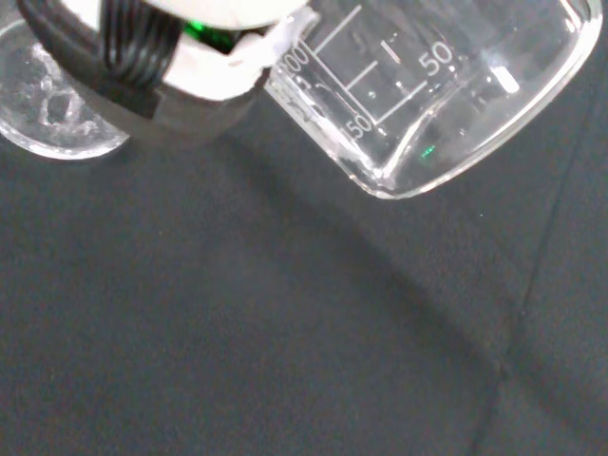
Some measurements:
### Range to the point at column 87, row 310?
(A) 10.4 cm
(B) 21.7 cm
B

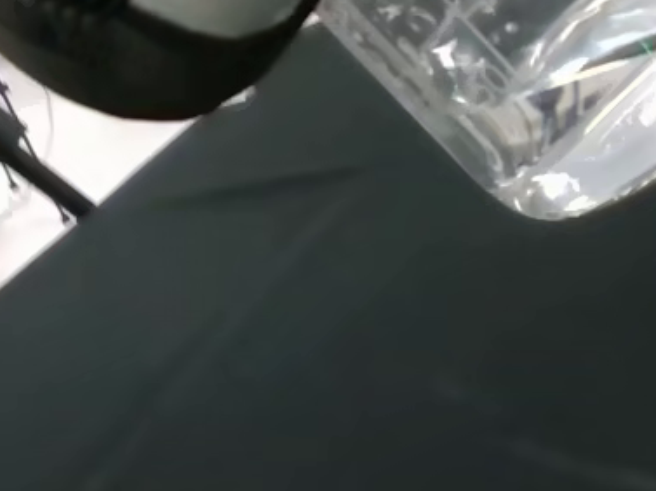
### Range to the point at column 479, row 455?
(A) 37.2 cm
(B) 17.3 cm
A

